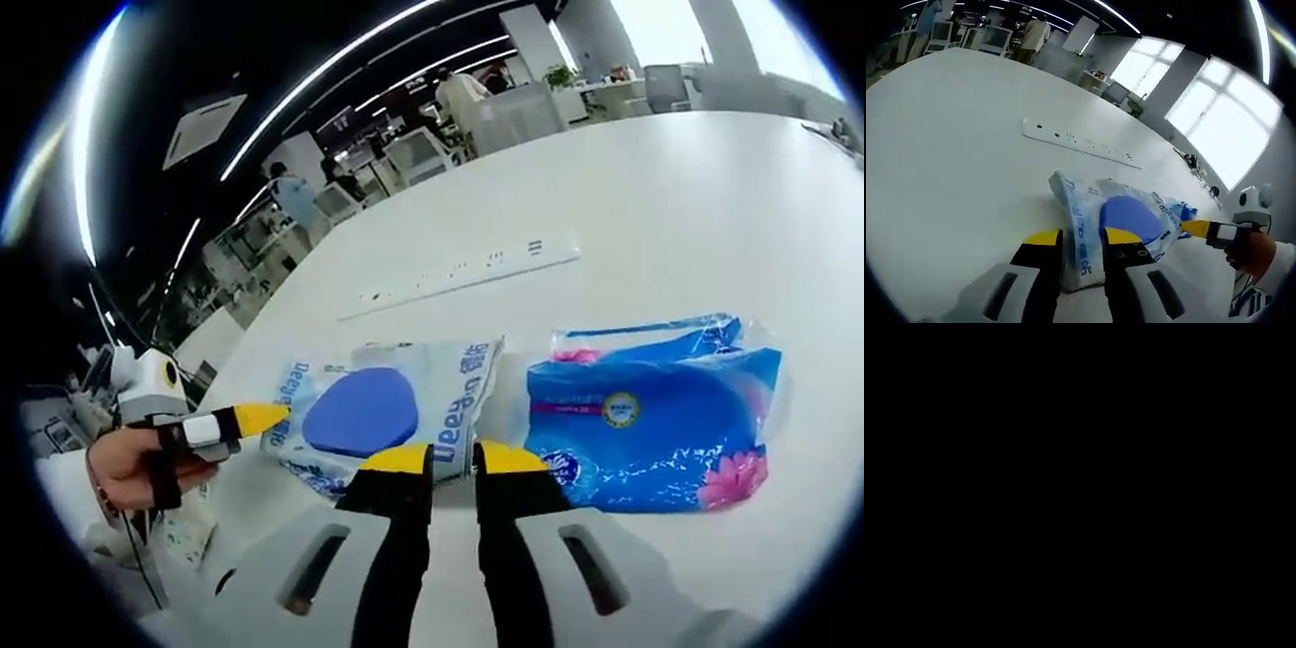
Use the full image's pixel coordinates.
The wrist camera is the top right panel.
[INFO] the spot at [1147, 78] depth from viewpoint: 284.4 centimetres.
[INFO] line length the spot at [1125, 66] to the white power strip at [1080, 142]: 426.7 centimetres.
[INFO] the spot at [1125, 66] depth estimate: 346.1 centimetres.
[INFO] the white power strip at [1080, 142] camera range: 28.6 centimetres.
